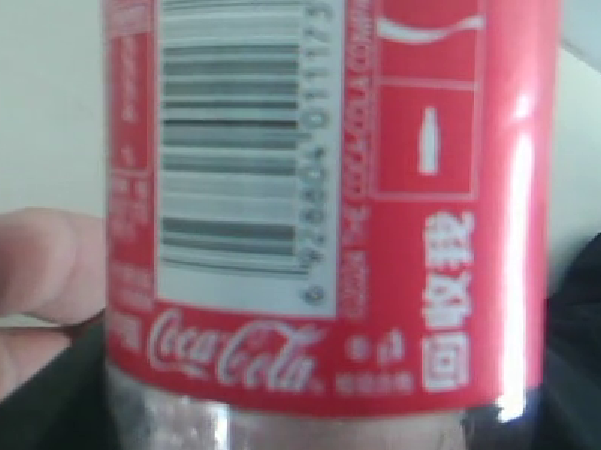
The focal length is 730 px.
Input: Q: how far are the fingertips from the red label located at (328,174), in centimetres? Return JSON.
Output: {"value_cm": 5.8}
